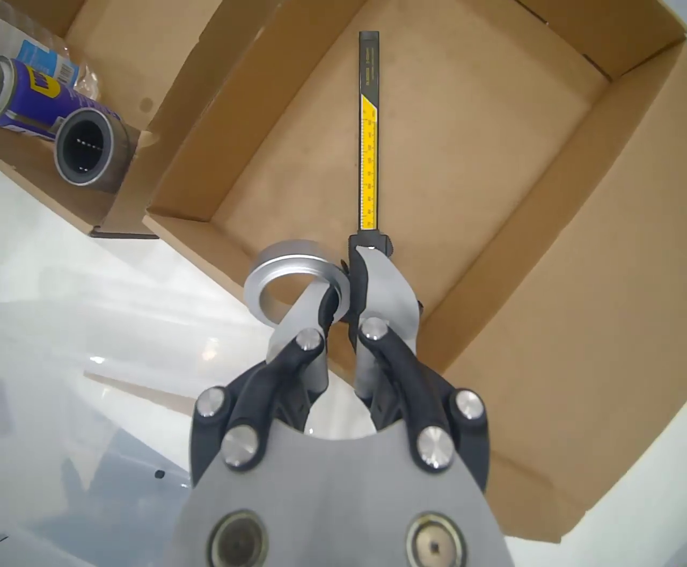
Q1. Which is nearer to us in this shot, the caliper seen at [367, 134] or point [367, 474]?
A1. Closer: point [367, 474]

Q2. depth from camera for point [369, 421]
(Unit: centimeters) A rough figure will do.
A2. Close to 23 centimeters.

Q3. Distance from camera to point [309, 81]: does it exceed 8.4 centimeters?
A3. Yes

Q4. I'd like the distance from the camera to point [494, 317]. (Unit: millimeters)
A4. Roughly 152 millimeters.

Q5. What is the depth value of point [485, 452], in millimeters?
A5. Approximately 61 millimeters.

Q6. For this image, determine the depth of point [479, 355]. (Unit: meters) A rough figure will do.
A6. It's roughly 0.15 meters from the lens.

